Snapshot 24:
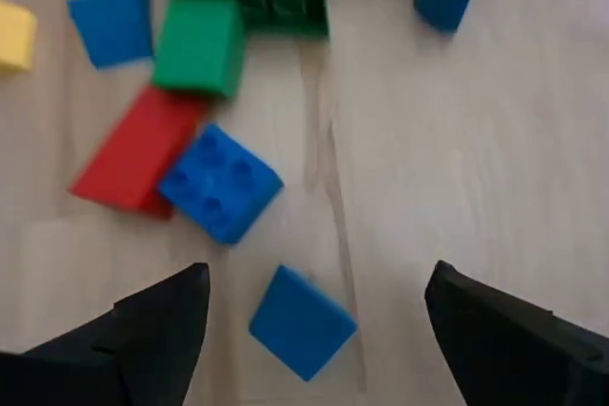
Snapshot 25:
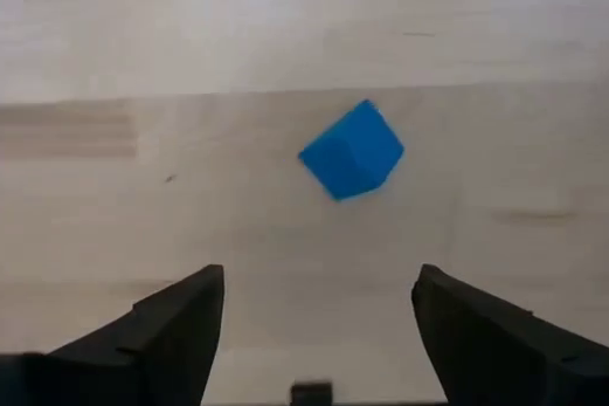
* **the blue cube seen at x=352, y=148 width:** 3.9 cm.
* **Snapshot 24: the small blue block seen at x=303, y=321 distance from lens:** 13.4 cm.
